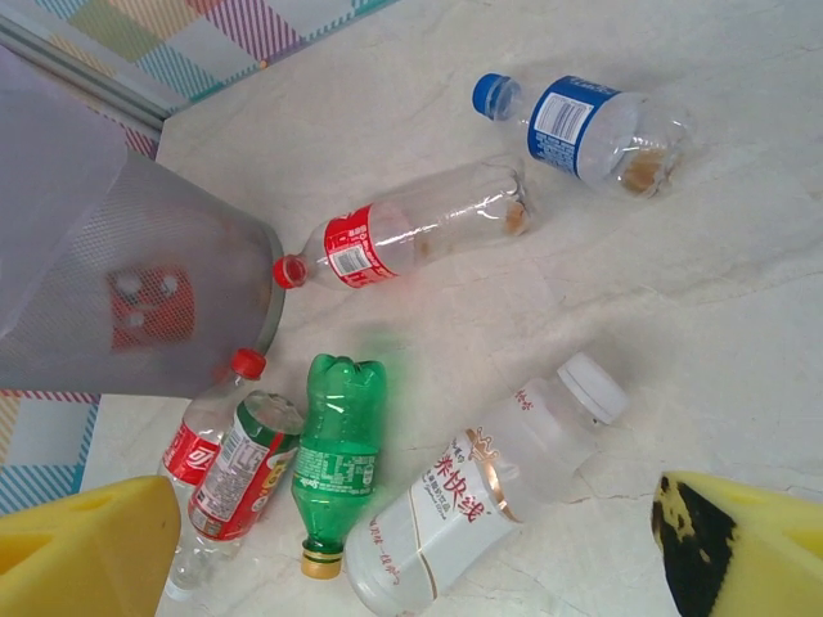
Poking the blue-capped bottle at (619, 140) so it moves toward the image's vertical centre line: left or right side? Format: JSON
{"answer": "right"}
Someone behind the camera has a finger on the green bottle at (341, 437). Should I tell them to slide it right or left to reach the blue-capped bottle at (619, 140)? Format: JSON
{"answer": "right"}
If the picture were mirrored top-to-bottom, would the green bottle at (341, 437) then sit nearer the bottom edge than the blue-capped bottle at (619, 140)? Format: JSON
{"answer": "no"}
